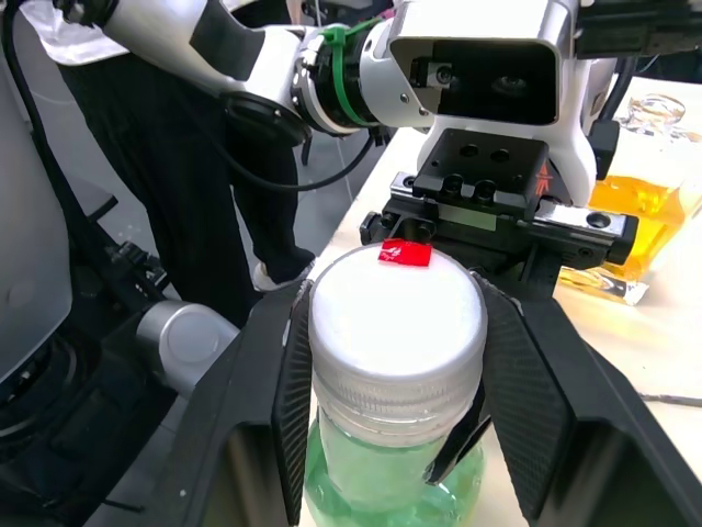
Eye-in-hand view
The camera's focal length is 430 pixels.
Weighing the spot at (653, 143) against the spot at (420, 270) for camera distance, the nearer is the spot at (420, 270).
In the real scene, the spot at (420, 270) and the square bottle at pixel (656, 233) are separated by 9.7 inches, point to point.
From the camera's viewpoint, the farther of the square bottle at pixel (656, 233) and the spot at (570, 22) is the square bottle at pixel (656, 233).
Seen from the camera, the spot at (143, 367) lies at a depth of 16.9 inches.
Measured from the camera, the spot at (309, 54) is 10.5 inches away.
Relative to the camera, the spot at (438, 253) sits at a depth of 4.0 inches.
